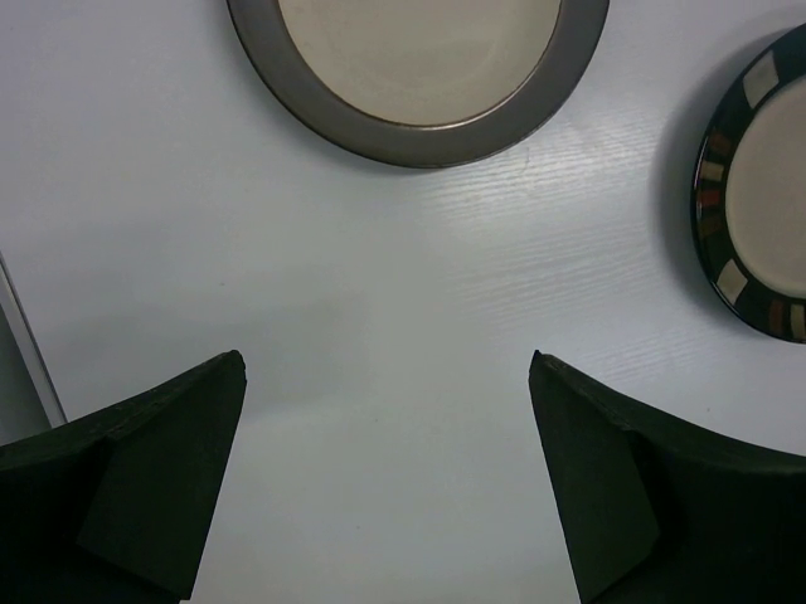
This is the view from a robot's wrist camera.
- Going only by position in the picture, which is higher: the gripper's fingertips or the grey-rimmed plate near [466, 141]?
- The grey-rimmed plate near [466, 141].
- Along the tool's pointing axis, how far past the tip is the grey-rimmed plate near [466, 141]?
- 0.188 m.
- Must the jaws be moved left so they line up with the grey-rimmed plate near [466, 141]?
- No.
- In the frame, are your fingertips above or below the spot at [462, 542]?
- Above.
